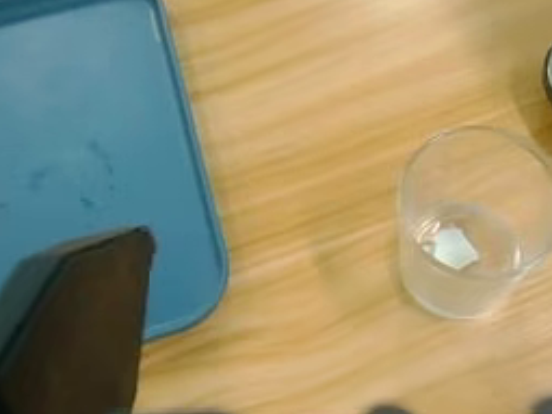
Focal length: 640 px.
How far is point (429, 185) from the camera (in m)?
0.351
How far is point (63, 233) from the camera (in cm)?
35.5
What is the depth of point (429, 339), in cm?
33.6
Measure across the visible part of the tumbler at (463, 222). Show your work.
Real span ≈ 9.4 cm
Edges: (403, 283), (538, 148)
Span in the image = √((538 - 403)² + (283 - 148)²) = 191 px
